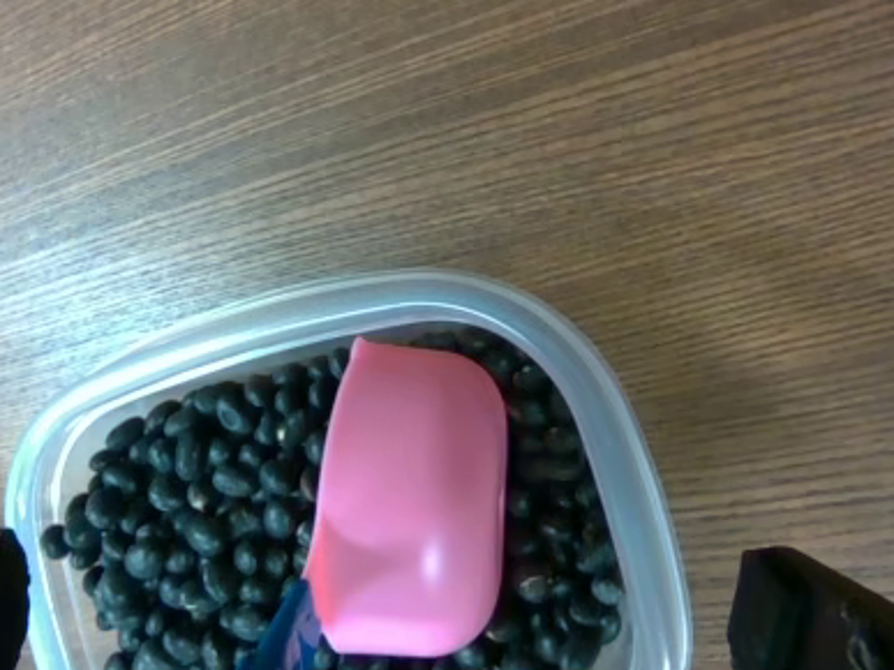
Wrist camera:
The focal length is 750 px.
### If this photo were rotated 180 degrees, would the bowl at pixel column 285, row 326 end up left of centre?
no

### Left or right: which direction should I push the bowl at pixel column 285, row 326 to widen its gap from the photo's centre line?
left

